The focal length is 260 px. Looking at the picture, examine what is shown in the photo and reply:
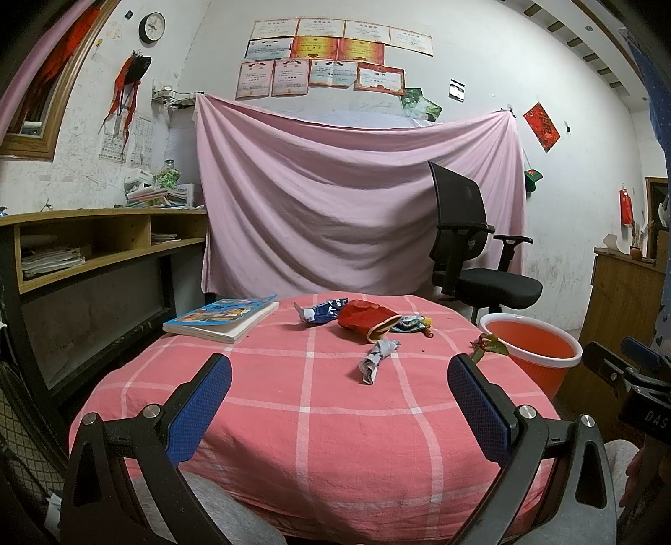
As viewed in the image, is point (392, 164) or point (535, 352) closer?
point (535, 352)

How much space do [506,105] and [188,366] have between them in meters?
2.042

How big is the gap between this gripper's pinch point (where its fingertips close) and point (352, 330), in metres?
0.257

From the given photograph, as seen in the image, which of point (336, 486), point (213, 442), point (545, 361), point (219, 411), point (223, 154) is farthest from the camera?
point (223, 154)

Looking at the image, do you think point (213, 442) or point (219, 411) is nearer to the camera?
point (213, 442)

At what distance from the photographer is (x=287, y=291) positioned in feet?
4.032

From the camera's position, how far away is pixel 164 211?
0.714 metres

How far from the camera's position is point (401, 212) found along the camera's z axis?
1.218 meters

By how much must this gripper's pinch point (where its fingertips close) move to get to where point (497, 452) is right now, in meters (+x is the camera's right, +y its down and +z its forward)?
(0.051, 0.018, -0.075)

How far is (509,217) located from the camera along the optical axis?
4.161 feet

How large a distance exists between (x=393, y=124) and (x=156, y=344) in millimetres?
1382

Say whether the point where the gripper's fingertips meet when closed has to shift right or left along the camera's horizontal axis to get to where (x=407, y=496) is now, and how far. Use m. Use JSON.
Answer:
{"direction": "right", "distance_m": 0.054}

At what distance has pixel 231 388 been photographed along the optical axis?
0.229m

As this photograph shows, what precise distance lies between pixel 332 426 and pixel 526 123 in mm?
2048

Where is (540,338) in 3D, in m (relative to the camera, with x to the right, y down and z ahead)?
(0.538, 0.146, 0.509)

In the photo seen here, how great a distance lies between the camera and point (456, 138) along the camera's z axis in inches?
46.08

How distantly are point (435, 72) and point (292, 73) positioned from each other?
2.788 feet

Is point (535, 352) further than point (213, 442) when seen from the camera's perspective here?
Yes

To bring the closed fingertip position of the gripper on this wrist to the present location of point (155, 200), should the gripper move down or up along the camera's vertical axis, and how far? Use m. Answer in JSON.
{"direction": "up", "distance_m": 0.385}

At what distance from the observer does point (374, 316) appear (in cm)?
34.9

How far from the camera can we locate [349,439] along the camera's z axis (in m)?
0.183

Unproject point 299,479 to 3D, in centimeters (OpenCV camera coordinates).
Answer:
(-2.9, 15.1, 15.4)

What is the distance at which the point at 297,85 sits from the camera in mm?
1081

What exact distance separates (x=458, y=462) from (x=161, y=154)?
1654 mm

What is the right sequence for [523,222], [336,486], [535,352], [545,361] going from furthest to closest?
[523,222]
[535,352]
[545,361]
[336,486]

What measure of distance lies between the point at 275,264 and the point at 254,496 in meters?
1.107

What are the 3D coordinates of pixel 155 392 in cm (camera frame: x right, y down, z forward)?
(-18.9, 11.4, 20.1)
